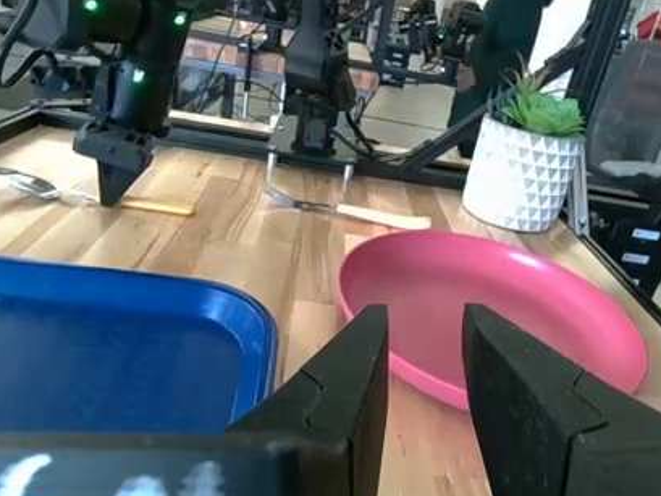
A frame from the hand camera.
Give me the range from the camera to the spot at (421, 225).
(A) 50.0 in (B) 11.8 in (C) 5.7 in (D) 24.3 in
(D) 24.3 in
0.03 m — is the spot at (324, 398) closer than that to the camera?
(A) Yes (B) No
(B) No
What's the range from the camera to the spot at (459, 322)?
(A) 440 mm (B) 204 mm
(A) 440 mm
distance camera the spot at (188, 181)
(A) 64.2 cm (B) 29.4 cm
(A) 64.2 cm
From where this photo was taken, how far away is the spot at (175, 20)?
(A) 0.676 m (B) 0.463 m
(B) 0.463 m
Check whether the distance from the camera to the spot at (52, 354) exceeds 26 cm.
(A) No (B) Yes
(B) Yes
